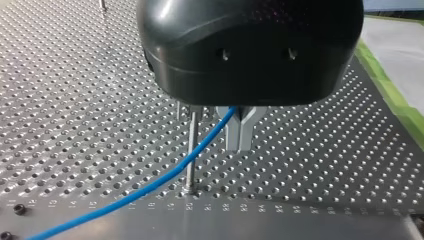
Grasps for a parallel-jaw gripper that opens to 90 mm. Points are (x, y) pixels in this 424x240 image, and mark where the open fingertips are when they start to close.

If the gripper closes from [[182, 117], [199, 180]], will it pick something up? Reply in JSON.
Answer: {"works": false, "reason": "slips"}

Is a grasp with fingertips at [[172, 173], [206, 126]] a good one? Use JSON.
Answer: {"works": false, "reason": "slips"}

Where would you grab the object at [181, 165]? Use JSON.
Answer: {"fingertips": [[133, 145], [235, 144]]}

